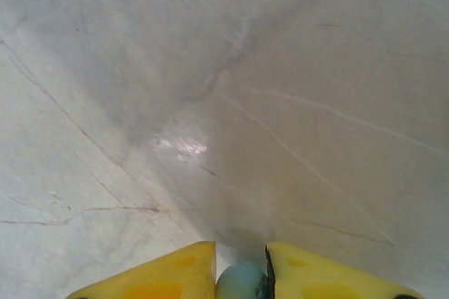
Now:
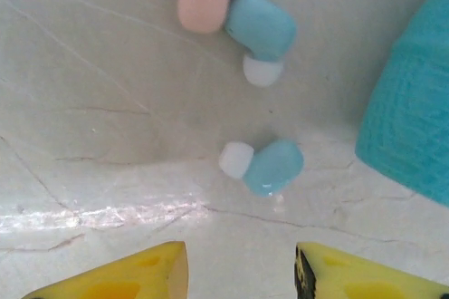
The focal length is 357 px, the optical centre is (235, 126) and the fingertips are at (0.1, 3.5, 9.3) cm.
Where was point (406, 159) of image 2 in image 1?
out of view
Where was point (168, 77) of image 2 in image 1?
[436, 210]
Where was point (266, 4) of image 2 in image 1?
out of view
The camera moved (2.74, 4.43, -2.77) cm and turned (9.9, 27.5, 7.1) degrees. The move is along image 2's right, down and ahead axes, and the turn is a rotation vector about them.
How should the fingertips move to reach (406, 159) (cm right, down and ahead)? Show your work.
Match in image 1: out of view, so can't triangulate
Depth by eye ~ 9.8 cm
Right of the camera = (x - centre x) * depth / focal length = (406 - 235) * 9.8 / 357 = 4.7 cm
Down from the camera = (y - centre y) * depth / focal length = (159 - 126) * 9.8 / 357 = 0.9 cm
Offset = (right, down, depth) - fingertips = (4.7, 0.9, 9.8) - (0.1, 3.5, 9.3) = (4.6, -2.6, 0.5) cm
Would the fingertips close on that exact spot? no
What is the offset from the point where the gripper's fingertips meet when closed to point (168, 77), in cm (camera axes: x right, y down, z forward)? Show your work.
Match in image 1: (436, 210)
Lens distortion: small
Without the rotation = (436, 210) rotated by (-9.9, -27.5, -7.1) degrees = (262, 249)
Disparity in y = 249 - 77 = 172 px
Pixels from centre = 249 - 126 = 123 px
Depth = (focal length * move down - pixels from centre * move ahead) / disparity = (357 * 4.43 - 123 * (-2.77)) / 172 = (1581.51 - (-340.71)) / 172 = 1922.22 / 172 = 11.2 cm
Right of the camera = (x - centre x) * depth / focal length = (168 - 235) * 11.2 / 357 = -2.1 cm
Down from the camera = (y - centre y) * depth / focal length = (77 - 126) * 11.2 / 357 = -1.5 cm
Offset = (right, down, depth) - fingertips = (-2.1, -1.5, 11.2) - (0.1, 3.5, 9.3) = (-2.2, -5.0, 1.9) cm
Would the fingertips close on that exact spot? no
